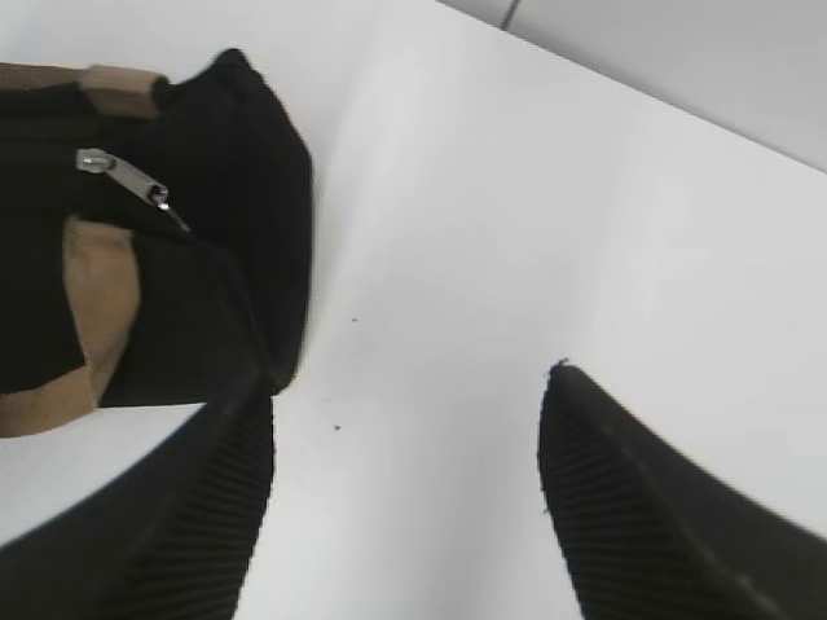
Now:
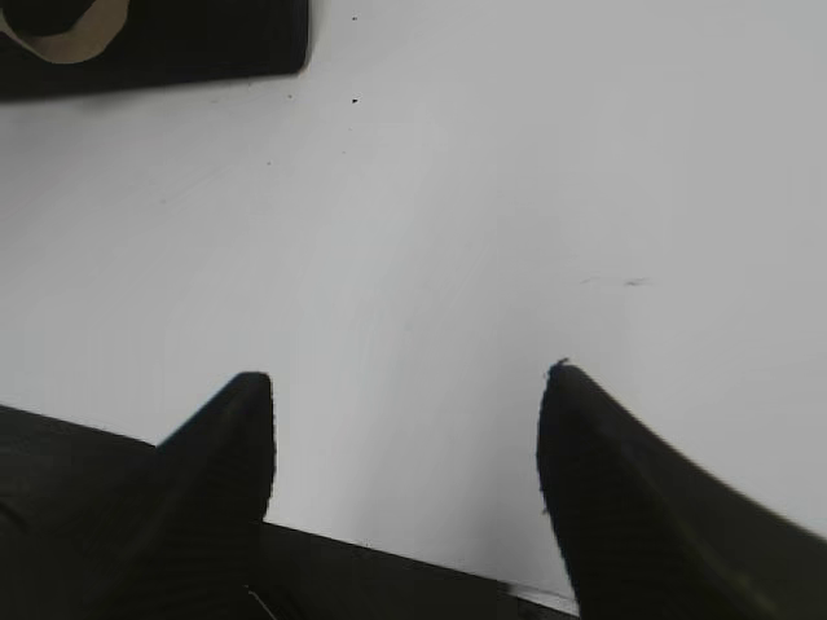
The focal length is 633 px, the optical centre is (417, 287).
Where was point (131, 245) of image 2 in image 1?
hidden
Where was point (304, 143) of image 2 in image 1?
[287, 479]
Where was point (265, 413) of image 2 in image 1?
on the gripper
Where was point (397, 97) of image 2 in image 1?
[394, 433]
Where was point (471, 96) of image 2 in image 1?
[473, 442]
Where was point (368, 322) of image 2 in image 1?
out of view
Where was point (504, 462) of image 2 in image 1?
out of view
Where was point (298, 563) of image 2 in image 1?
out of view
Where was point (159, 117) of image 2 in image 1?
[135, 427]
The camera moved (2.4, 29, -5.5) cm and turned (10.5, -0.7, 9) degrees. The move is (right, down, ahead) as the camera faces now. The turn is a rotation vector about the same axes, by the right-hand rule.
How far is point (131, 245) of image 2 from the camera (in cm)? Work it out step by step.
In image 1: hidden, so can't triangulate
Estimated depth ≈ 38.9 cm
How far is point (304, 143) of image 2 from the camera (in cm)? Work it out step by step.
In image 1: (287, 479)
Lens distortion: small
Corrected for the turn = (287, 479) rotated by (-10.5, 0.7, -9) degrees = (329, 633)
Disparity in y = 633 - 143 = 490 px
Pixels from centre = 633 - 287 = 346 px
Depth = (focal length × move down - pixels from centre × move ahead) / disparity = (633 × 29 - 346 × (-5.5)) / 490 = (18357 - (-1903)) / 490 = 20260 / 490 = 41.3 cm
